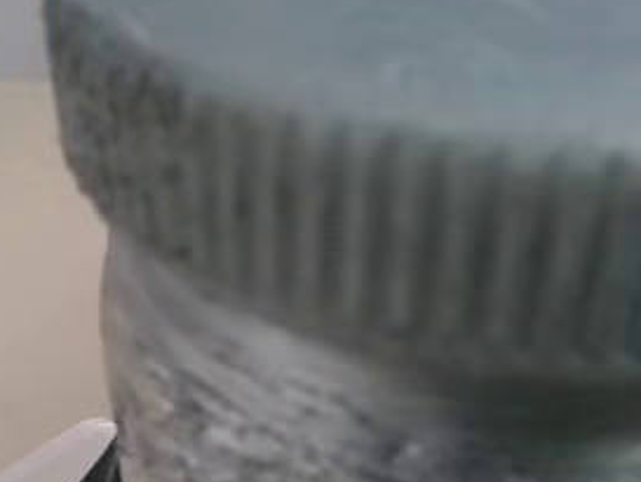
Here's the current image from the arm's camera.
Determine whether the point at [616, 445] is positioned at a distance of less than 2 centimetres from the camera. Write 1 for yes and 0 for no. 0
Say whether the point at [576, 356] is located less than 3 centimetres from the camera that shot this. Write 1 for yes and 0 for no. 0
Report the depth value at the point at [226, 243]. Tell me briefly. About 5.3 centimetres.
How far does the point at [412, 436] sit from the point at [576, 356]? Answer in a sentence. I get 1.1 centimetres.
